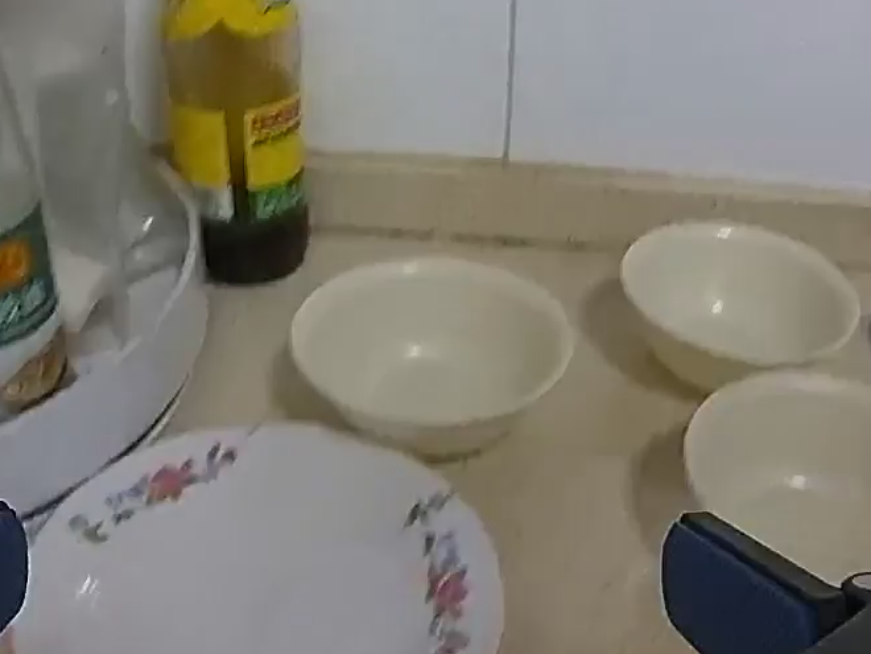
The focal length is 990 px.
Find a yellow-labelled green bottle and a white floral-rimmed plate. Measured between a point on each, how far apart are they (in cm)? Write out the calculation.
Yellow-labelled green bottle: pixel (232, 40), depth ≈ 44.7 cm
White floral-rimmed plate: pixel (269, 607), depth ≈ 33.9 cm
Gap in the image plane ≈ 23.0 cm
Depth gap = 44.7 − 33.9 = 10.8 cm
Straight-line distance = √(gap in the image plane² + depth gap²) = √(23.0² + 10.8²) = 25.4 cm
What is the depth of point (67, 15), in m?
0.378
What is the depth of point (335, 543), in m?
0.361
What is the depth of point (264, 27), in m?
0.449
